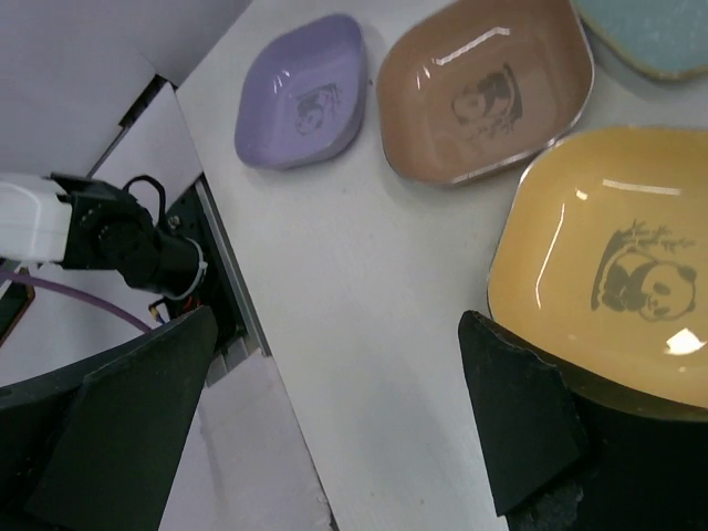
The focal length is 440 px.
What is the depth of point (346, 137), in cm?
37.3
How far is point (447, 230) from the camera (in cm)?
32.0
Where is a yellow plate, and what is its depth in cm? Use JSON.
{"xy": [599, 277], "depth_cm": 25.8}
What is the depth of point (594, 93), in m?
0.286
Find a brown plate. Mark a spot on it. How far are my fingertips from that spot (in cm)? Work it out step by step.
Where the fingertips would meet: pixel (335, 320), depth ≈ 14.9 cm
Brown plate: pixel (488, 80), depth ≈ 32.9 cm
Forward = object depth - fingertip depth = 32.9 - 14.9 = 18.0 cm
Right of the fingertips ≈ 10.9 cm
Down from the fingertips ≈ -16.3 cm
Total distance = √(forward² + right² + down²) = √(18.0² + 10.9² + (-16.3)²) = 26.6 cm
